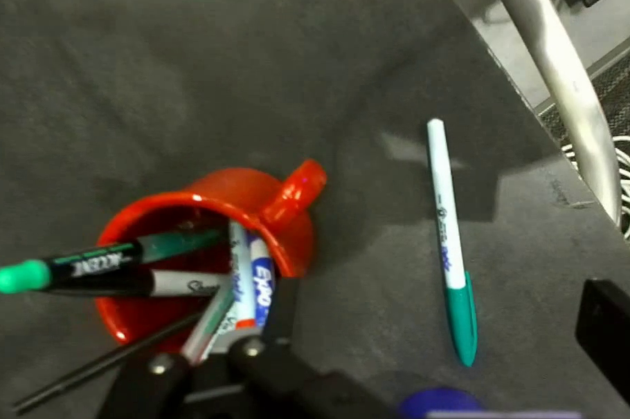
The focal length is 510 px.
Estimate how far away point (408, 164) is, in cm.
27.5
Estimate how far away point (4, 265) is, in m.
0.33
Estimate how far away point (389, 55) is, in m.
0.26
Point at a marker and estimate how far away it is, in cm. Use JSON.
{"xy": [457, 278], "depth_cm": 28.5}
